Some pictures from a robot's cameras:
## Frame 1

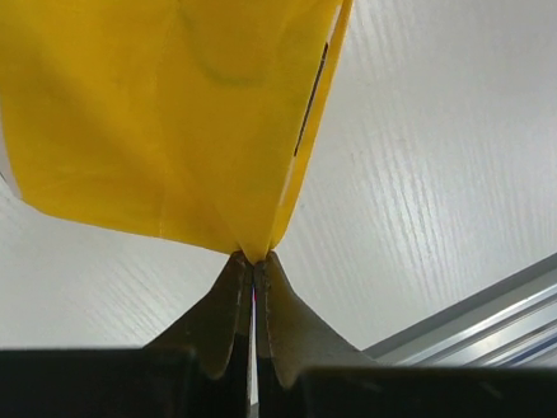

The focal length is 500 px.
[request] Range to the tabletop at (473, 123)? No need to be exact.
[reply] approximately 23 centimetres
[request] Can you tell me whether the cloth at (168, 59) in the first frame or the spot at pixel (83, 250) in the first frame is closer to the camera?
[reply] the cloth at (168, 59) in the first frame
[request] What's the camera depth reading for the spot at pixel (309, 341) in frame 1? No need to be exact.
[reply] approximately 8 centimetres
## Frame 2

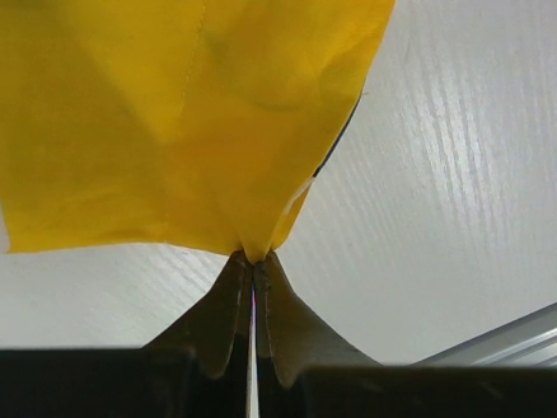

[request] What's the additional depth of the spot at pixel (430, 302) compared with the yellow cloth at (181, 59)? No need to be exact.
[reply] approximately 12 centimetres
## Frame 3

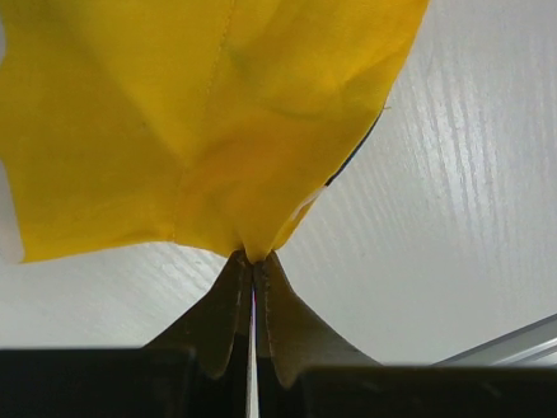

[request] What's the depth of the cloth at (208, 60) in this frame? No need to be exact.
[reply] approximately 13 centimetres
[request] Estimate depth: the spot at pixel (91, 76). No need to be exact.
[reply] approximately 12 centimetres
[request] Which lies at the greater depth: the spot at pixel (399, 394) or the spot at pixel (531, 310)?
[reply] the spot at pixel (531, 310)
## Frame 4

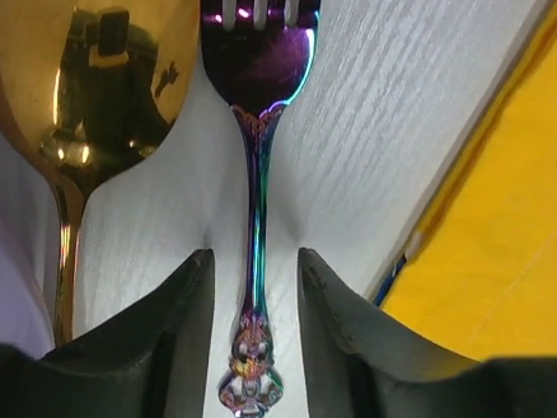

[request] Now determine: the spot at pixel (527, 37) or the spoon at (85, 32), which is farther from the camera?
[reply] the spot at pixel (527, 37)
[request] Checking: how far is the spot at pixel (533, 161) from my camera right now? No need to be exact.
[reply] approximately 14 centimetres
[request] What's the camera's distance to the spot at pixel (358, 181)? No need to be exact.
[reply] approximately 14 centimetres
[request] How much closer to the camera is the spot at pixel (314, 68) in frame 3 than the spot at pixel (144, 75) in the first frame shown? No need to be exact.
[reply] 3 centimetres
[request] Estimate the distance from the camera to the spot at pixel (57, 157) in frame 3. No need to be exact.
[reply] approximately 13 centimetres
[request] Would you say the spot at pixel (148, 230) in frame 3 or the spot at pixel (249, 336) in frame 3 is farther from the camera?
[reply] the spot at pixel (148, 230) in frame 3
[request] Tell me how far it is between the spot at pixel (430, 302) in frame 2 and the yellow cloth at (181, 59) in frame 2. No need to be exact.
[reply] approximately 18 centimetres
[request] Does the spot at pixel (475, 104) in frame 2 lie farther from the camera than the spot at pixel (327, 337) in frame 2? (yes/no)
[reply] yes
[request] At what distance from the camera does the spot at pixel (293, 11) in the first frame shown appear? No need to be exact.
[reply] approximately 14 centimetres
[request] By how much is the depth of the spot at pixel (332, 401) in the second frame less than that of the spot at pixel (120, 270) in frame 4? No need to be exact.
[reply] 12 centimetres
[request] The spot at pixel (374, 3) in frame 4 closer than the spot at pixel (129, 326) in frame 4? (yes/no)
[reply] no
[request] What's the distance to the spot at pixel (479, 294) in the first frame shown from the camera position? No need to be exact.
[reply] approximately 31 centimetres
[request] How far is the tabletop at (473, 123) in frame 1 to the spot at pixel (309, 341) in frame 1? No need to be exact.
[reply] approximately 18 centimetres
